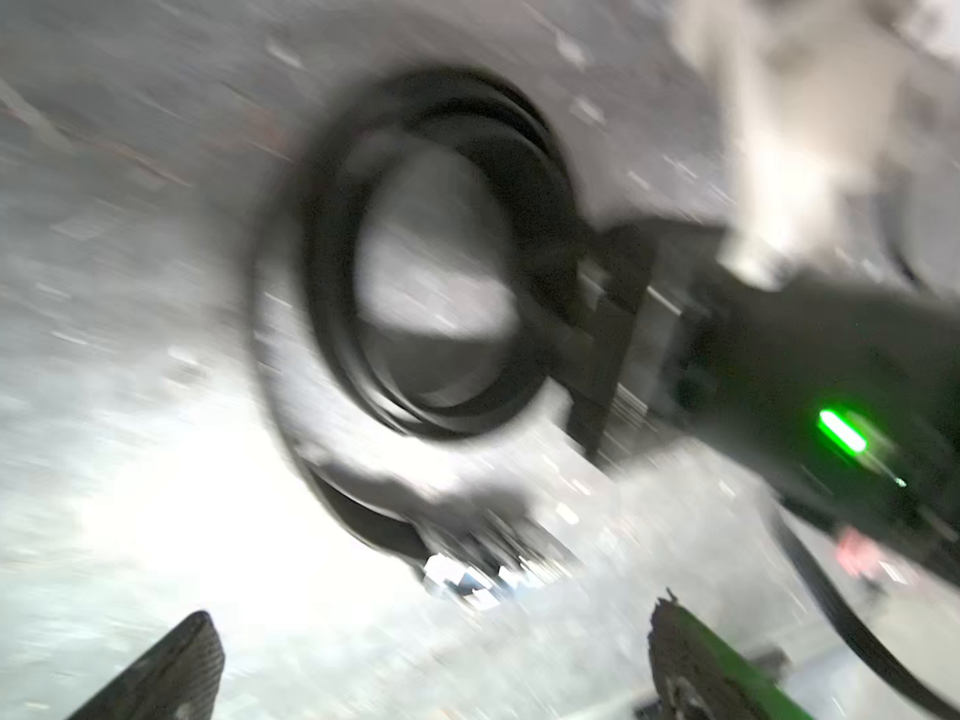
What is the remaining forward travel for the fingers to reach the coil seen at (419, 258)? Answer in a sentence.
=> The axial distance from the jaws to the coil seen at (419, 258) is 13.6 cm.
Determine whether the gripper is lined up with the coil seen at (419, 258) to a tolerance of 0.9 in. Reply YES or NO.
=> NO
